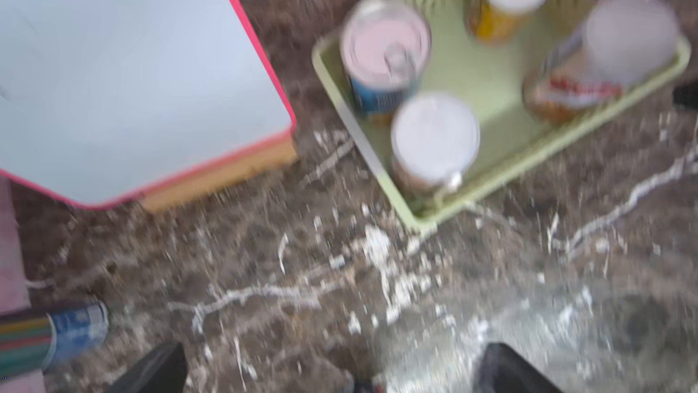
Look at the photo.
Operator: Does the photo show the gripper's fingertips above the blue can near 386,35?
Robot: no
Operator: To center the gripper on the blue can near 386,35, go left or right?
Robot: right
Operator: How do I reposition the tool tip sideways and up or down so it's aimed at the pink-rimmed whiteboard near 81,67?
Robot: left: 0.187 m, up: 0.053 m
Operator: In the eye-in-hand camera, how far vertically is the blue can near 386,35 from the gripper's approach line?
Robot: up: 0.068 m
